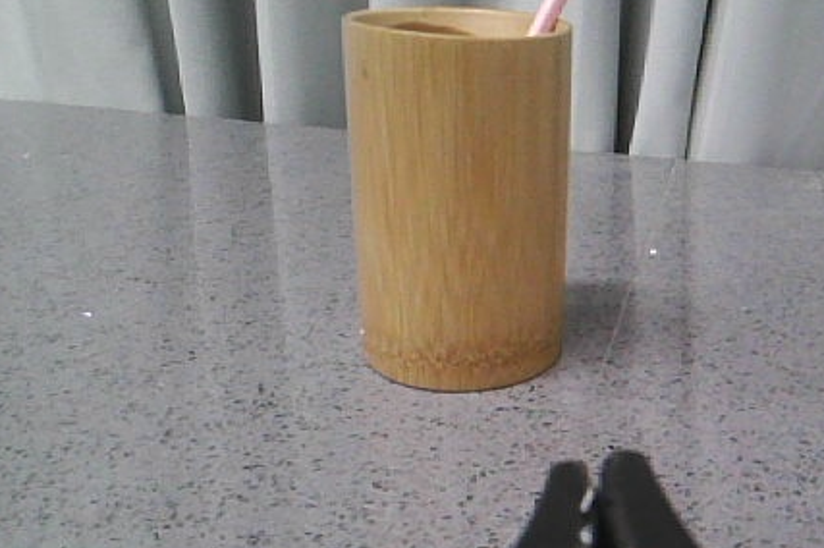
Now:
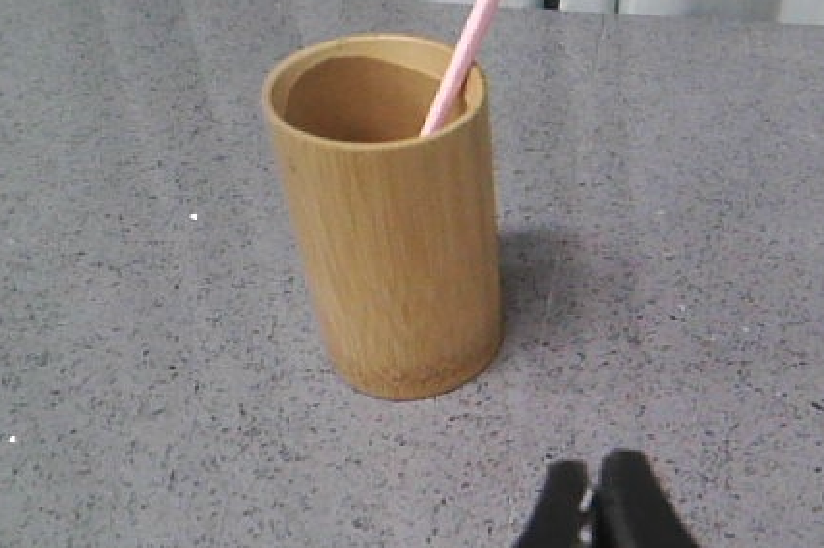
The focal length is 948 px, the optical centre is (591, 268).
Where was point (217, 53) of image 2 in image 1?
[292, 160]
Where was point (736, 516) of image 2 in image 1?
out of view
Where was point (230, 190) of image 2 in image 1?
[285, 240]
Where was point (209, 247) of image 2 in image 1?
[254, 275]
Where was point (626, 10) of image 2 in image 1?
[695, 158]
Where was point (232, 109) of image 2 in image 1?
[299, 193]
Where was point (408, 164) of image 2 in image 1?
[486, 64]
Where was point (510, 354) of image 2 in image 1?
[569, 365]
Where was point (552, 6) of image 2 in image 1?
[622, 152]
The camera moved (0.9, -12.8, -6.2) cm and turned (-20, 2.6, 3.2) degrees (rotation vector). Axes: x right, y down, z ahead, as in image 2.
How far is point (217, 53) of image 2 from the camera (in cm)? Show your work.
Same point in image 1: (292, 160)
Lens distortion: small
With the camera's turn undone = (292, 160) rotated by (20, -2.6, -3.2) degrees = (192, -188)
Shift in y = -188 - 53 = -241 px
Pixels from centre = -188 - 268 = -456 px
Depth = (focal length · move down - pixels from centre · move ahead) / shift = (948 · (-12.8) - (-456) · (-6.2)) / (-241) = (-12134.4 - 2827.2) / (-241) = -14961.6 / (-241) = 62.1 cm
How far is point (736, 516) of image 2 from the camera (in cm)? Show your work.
Same point in image 1: out of view, so can't triangulate
Depth by eye ≈ 36.3 cm
